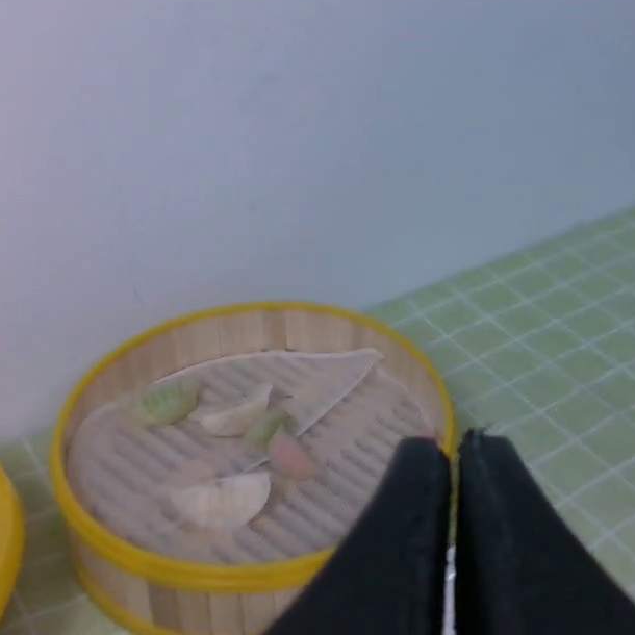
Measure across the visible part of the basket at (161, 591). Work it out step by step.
Real size ≈ 26.3 cm
Opposite edges: (85, 588), (367, 318)
Size in pixels = √((367 - 85)² + (588 - 318)²) = 390 px
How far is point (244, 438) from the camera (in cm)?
63.6
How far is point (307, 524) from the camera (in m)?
0.588
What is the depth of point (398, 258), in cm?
83.4
